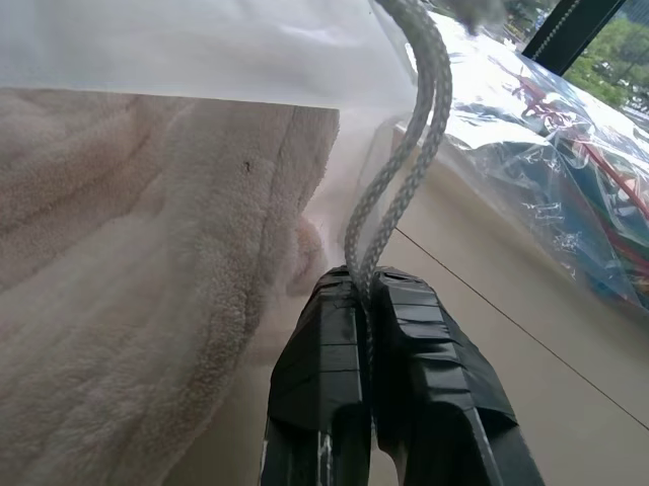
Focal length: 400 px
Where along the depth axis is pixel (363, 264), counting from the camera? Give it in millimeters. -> That's 75 mm.
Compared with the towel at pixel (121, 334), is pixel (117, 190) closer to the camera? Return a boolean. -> False
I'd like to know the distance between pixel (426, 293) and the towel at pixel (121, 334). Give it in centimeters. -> It comes to 5.6 cm.
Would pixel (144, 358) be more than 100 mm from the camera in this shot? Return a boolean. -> False
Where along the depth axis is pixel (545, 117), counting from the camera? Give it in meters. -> Depth: 0.319 m.
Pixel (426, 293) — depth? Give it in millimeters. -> It's roughly 73 mm from the lens.
